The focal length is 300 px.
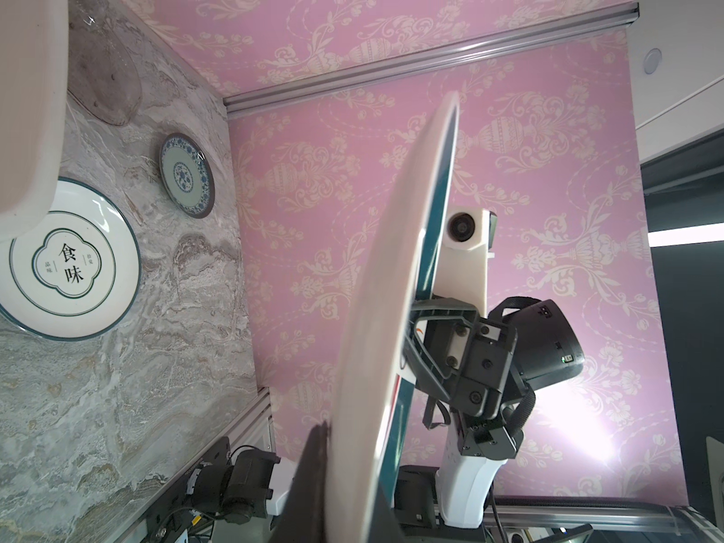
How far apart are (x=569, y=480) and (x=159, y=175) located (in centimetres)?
105.7

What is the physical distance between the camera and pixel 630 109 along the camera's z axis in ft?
2.363

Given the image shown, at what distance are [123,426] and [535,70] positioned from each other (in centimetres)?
102.1

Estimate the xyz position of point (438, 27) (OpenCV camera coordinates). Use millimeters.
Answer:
(162, -497, 674)

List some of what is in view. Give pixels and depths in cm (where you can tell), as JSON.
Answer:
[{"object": "smoky glass plate", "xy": [107, 79]}, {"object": "blue-patterned plate", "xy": [186, 177], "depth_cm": 56.7}]

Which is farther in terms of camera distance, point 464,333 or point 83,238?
point 83,238

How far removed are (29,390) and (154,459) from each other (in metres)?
0.208

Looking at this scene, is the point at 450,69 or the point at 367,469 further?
the point at 450,69

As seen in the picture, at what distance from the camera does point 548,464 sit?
75.9 cm

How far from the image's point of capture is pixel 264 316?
824 millimetres

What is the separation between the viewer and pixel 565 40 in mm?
725

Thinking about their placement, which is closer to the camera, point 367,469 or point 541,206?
point 367,469

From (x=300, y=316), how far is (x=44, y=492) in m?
0.554

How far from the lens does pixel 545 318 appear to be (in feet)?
0.929

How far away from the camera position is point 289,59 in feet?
2.258

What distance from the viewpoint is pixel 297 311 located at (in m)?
0.815

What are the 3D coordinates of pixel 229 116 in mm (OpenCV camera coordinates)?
(-363, -392, 793)

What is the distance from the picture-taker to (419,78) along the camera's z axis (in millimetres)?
766
